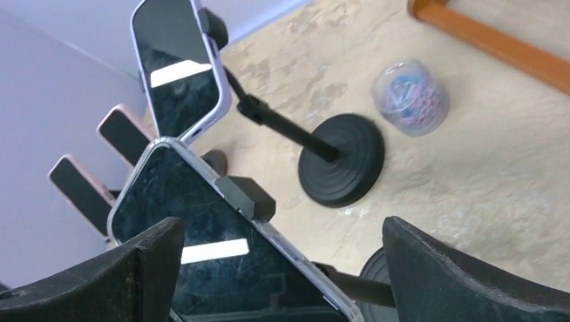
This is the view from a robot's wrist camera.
> Check if point (x=435, y=69) is closer to camera than point (x=228, y=305).
nope
> distance point (x=347, y=45) and point (x=454, y=238)
29 centimeters
> Let me know the depth of point (x=347, y=45).
51 centimeters
> Would you say point (x=383, y=285) sits under 40 centimeters away from the camera?
yep
> Answer this for the image: point (x=341, y=259) closer to the camera than point (x=454, y=238)?
nope
